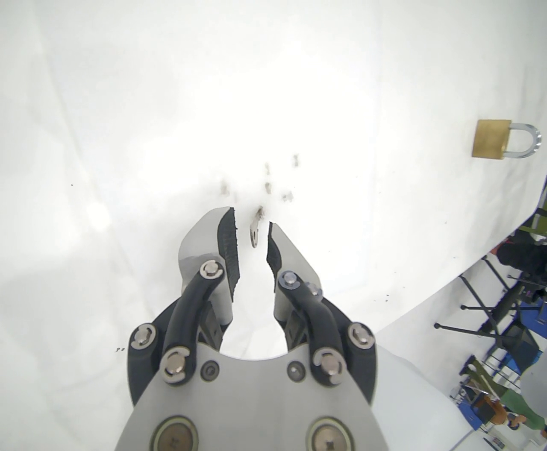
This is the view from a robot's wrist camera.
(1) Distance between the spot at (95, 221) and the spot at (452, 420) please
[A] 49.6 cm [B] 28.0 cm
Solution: A
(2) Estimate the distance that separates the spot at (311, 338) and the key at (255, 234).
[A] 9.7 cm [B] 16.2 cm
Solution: A
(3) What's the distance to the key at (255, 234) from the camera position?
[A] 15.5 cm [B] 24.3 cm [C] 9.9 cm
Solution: A
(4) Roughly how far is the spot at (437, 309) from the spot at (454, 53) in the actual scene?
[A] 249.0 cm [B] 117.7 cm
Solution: A
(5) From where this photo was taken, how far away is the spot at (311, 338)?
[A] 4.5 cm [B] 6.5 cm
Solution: B
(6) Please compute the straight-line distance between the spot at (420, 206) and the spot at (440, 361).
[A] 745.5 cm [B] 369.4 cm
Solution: B
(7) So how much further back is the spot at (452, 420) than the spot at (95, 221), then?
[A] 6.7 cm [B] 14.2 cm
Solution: B
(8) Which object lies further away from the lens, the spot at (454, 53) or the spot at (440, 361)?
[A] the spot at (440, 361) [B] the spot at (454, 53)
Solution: A
